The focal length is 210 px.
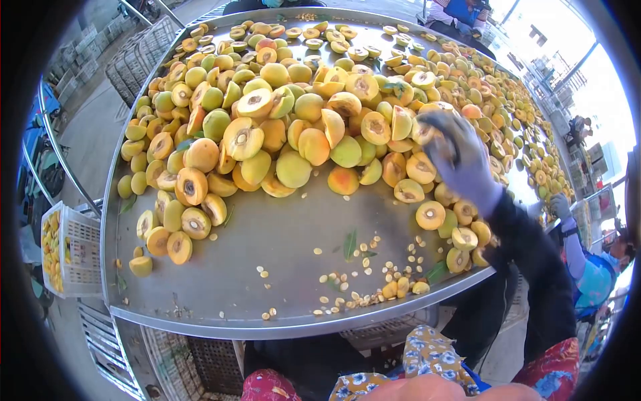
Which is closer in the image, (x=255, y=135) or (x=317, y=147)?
(x=255, y=135)

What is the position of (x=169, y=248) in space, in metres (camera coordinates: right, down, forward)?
(-0.300, 0.093, 0.289)

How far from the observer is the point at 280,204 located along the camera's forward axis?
0.39 meters

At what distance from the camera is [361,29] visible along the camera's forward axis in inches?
25.74

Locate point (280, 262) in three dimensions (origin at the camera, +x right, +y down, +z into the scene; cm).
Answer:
(-8.6, 11.1, 33.9)

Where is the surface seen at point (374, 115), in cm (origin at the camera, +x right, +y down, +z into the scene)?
(8.2, -15.2, 34.6)

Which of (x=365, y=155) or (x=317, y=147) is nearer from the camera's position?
(x=317, y=147)

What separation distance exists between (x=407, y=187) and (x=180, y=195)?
428 millimetres

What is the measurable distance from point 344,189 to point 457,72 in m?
0.67

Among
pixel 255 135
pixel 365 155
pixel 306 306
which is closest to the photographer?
pixel 255 135

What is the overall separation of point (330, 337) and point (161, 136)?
1.960 ft

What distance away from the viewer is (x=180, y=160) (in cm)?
32.9

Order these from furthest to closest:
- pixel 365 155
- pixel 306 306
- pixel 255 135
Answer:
pixel 365 155 → pixel 306 306 → pixel 255 135

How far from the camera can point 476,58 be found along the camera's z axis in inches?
30.31

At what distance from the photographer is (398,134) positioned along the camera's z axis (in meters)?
0.34

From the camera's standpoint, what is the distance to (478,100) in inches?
20.79

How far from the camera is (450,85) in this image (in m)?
0.49

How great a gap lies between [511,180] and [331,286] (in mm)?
735

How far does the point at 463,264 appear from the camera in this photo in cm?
36.0

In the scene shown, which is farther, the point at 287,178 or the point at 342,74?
the point at 342,74

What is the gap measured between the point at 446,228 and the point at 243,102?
0.47 metres

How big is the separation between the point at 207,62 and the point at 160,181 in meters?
0.33

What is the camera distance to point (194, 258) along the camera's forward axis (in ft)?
1.03
